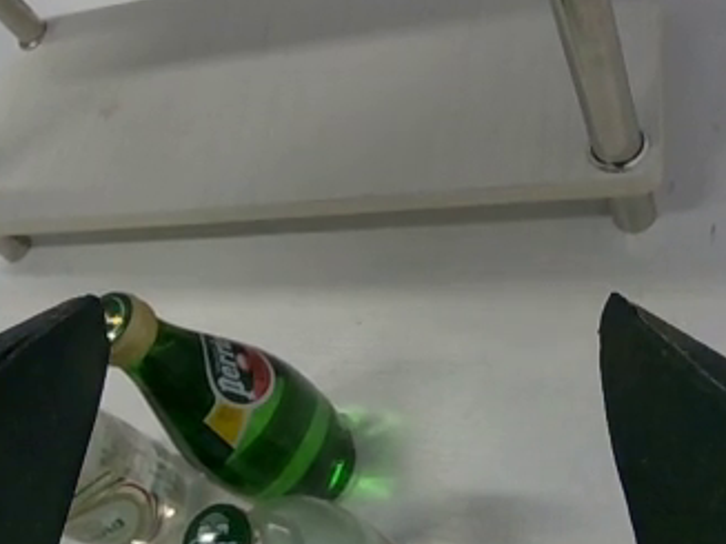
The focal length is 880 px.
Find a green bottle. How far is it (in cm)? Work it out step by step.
Location: (236, 407)
Opposite edges: (190, 461), (246, 348)
Span in the image = sqrt((246 - 190)^2 + (461 - 348)^2) = 126 px
Real span ≈ 5.5 cm
Depth = focal length * real span / span in the image = 880 * 5.5 / 126 = 38.4 cm
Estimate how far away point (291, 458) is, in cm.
41.6
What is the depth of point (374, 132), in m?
0.507
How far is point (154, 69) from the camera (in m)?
0.613
